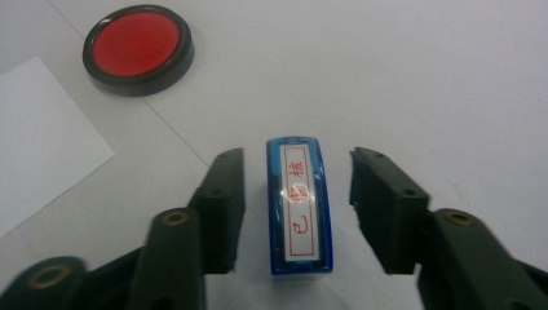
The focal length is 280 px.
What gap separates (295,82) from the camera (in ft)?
0.594

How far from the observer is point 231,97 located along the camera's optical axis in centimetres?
17.7

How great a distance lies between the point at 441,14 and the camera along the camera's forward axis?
205mm

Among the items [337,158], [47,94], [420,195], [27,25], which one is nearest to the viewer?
[420,195]

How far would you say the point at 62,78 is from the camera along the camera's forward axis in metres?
0.185

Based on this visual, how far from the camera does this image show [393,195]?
72 millimetres

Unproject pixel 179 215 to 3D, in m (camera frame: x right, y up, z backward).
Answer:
(-0.023, -0.015, -0.069)

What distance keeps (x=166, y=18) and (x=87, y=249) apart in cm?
14.9

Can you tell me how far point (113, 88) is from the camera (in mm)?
171

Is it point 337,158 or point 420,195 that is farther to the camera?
point 337,158

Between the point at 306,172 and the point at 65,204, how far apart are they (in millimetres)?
135

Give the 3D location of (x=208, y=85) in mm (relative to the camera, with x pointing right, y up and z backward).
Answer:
(-42, 44, -181)

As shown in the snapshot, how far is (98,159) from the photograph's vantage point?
0.526 feet

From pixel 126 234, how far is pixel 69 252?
29 millimetres

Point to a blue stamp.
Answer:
[297, 206]

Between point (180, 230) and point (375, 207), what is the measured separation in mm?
54

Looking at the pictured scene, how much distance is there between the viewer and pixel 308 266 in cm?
10.1

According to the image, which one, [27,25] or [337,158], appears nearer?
[337,158]
